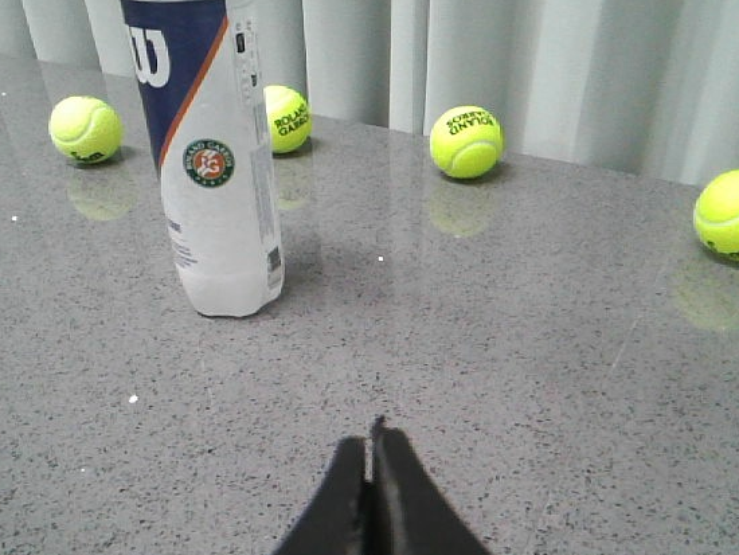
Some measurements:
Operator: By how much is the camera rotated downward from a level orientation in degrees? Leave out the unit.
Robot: 33
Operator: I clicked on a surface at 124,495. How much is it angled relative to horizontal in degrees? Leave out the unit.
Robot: 0
